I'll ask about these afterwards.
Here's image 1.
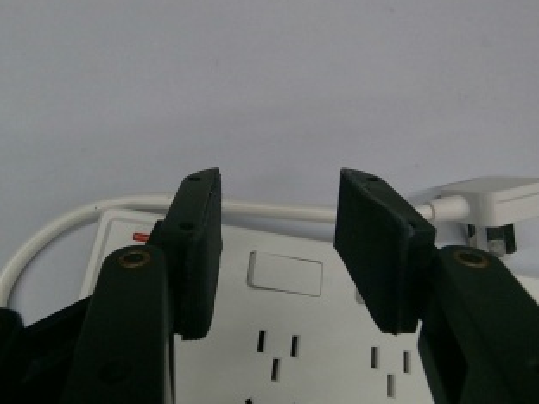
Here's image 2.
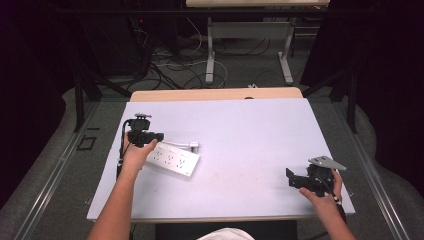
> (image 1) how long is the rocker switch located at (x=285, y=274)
approx. 1 inch
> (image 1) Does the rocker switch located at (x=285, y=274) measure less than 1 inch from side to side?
yes
